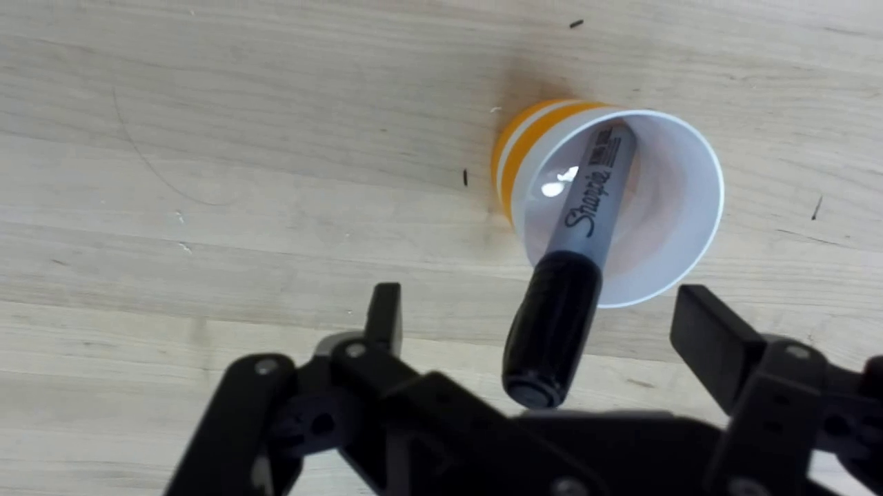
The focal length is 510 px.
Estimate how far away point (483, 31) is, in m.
0.228
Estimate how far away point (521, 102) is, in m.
0.241
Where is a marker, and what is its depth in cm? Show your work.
Location: (563, 290)
Edge pixels: (544, 255), (603, 275)
Apparent size = √((603 − 544)² + (275 − 255)²) = 62 px
True size ≈ 2.0 cm
Depth = focal length × true size / apparent size = 510 × 2.0 / 62 = 16.5 cm
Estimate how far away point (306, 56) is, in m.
0.225
